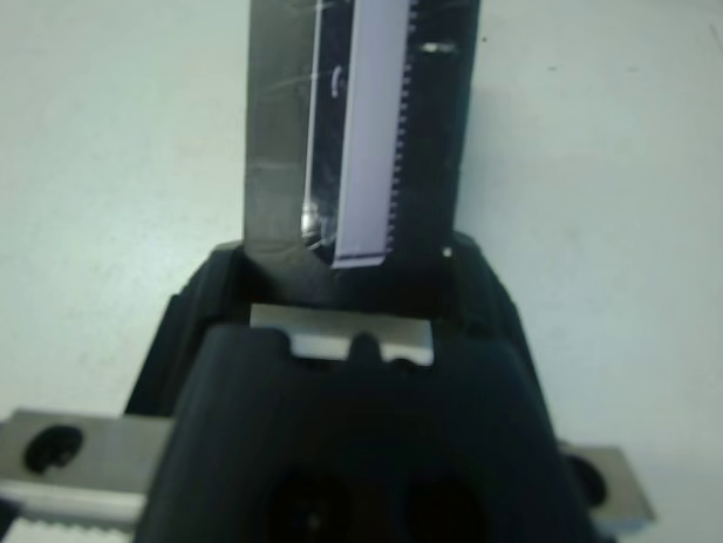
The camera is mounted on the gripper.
Prompt: Is the spot at [114, 46] or is the striped panel @ [363, 117] the farther one from the camera?
Response: My answer is the spot at [114, 46].

Prompt: What distance separates the spot at [578, 341] from the camera (centimetres)?
Response: It's 12.9 cm away.

Prompt: How far from the camera would you say the spot at [58, 358] is (centimetres)?
Response: It's roughly 11.5 cm from the lens.

Prompt: Need depth of the spot at [175, 45] from the camera. Answer in centimetres.
Response: Roughly 14.1 cm.

Prompt: What depth would a depth sensor at the camera report for the spot at [711, 427] (centimetres)?
Response: It's 12.5 cm away.

